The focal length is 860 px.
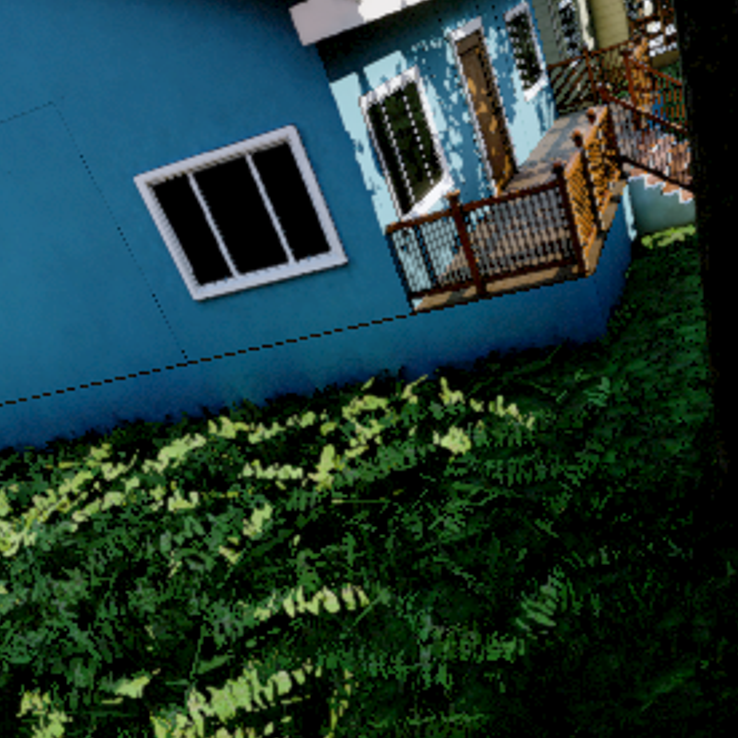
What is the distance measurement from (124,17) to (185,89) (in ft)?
2.61

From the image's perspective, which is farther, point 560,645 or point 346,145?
point 346,145

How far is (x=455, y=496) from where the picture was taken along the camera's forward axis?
7.02 m

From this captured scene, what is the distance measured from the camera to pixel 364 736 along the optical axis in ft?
15.2

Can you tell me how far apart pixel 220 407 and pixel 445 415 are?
3469mm

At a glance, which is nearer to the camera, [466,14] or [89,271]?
[89,271]

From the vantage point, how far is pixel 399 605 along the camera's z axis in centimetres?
577

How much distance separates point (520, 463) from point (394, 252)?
3254 mm

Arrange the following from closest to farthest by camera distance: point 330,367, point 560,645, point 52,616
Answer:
point 560,645 < point 52,616 < point 330,367

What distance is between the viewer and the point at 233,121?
30.4 ft

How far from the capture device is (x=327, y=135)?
898cm

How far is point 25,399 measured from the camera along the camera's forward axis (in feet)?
39.6

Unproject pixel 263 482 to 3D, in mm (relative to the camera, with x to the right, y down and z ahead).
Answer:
(-1094, 1273, 9301)

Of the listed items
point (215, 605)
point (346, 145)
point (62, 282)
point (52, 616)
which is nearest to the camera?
point (215, 605)

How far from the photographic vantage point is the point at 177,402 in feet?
36.7

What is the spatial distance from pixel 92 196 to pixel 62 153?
487mm

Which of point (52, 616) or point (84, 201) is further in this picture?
point (84, 201)

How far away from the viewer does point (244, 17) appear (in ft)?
28.8

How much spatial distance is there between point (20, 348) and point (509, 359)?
6.36 m

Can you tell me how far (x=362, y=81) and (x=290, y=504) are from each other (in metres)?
4.44

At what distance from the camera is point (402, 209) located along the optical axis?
9.84m

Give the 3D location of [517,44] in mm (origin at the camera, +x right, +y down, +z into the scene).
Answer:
(2674, -5459, 15745)

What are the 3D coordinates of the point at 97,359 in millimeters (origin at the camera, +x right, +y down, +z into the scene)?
(-3305, -10, 11317)
